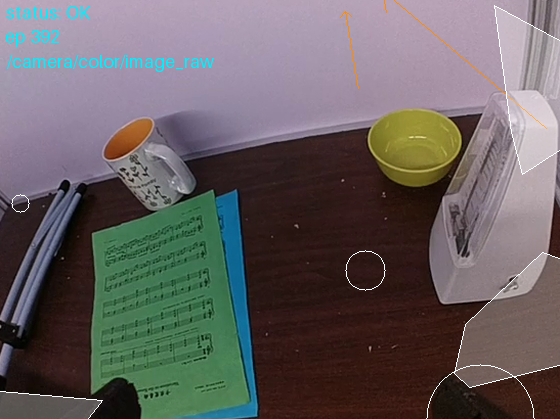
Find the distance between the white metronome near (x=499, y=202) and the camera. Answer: 8.2 inches.
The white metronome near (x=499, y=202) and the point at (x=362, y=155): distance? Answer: 10.5 inches.
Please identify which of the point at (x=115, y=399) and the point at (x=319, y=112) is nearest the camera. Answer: The point at (x=115, y=399).
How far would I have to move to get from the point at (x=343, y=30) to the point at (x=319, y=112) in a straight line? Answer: 5.5 inches.
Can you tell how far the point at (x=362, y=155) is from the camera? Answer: 18.2 inches.
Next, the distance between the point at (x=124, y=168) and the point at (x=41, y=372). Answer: 12.8 inches.
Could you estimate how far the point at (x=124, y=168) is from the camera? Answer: 16.9 inches.
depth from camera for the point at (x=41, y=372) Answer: 15.1 inches.
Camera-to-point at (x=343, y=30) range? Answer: 16.1 inches.
